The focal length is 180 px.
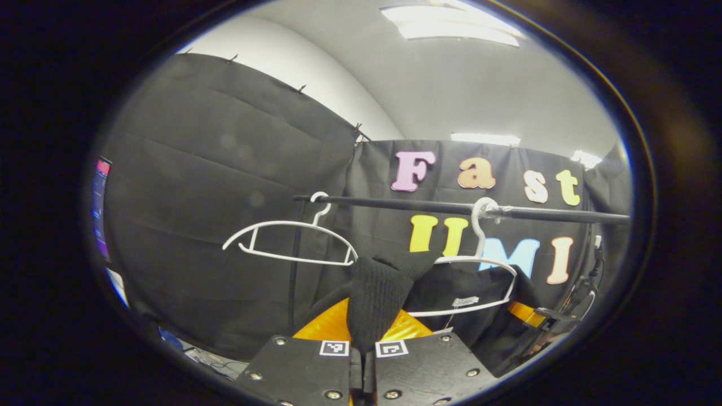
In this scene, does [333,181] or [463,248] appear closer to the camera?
[463,248]

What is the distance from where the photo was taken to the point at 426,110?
2.609 meters

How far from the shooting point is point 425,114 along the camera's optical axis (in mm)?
2732

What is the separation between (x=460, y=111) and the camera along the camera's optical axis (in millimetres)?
2258

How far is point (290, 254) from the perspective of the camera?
101.0cm

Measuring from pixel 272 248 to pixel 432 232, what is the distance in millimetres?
949

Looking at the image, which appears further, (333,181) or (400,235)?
(333,181)

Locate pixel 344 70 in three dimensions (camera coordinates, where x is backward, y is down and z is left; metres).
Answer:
(-2.061, -2.410, 0.217)

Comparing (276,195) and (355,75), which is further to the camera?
(355,75)

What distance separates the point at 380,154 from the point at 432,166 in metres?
0.451

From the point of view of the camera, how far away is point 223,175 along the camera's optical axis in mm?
703

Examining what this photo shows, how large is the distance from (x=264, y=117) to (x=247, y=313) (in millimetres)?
1342

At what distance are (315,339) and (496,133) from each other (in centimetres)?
361.1

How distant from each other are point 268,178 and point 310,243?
1.785 ft

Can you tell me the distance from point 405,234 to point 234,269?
40.05 inches

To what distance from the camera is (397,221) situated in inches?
44.38

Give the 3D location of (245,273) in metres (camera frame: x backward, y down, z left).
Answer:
(-0.762, 0.417, 0.610)

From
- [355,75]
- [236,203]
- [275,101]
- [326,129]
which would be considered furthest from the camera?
[355,75]

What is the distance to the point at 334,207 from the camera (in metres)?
1.325

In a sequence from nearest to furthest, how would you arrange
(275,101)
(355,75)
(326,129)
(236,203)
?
(236,203) < (275,101) < (326,129) < (355,75)

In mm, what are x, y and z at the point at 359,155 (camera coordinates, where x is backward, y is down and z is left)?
(-1531, -499, -7)

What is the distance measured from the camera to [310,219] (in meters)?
1.160

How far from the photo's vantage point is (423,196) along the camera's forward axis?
1173 millimetres
